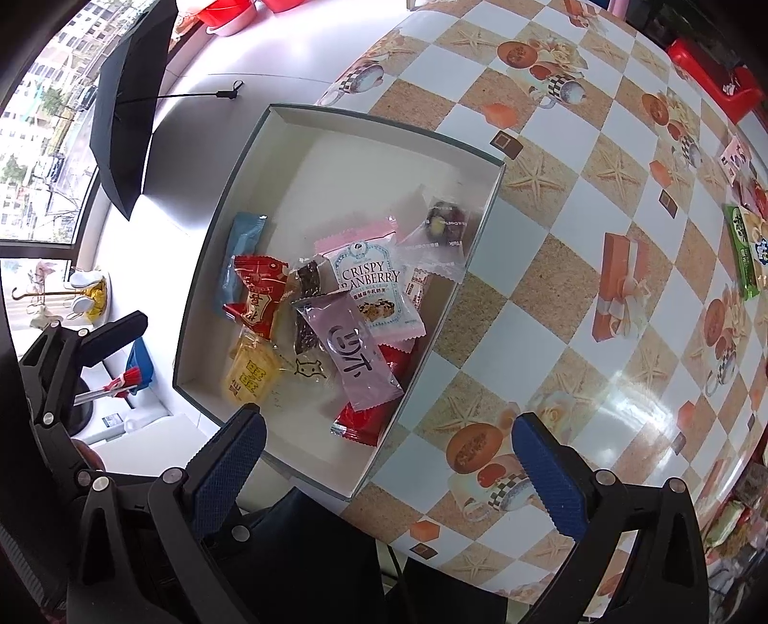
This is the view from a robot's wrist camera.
Check whether the width of the lilac packet is under 3 inches. -> Yes
What depth does the camera see the box at? Report lengths in inches. No need to be exact. Digits only. -> 8
